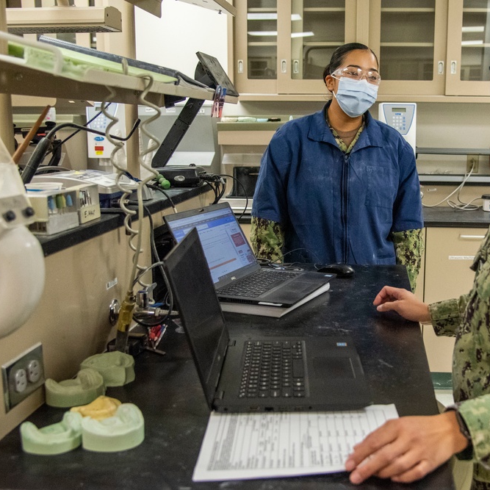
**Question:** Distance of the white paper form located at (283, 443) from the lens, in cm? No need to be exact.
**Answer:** Around 123 centimetres.

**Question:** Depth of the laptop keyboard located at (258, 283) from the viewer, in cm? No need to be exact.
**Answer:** 187 centimetres.

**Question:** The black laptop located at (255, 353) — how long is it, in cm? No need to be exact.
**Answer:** Probably 36 centimetres.

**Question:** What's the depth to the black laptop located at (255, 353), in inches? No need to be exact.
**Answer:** Depth: 58 inches.

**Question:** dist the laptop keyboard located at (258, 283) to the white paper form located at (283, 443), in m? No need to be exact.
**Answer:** Roughly 0.67 metres.

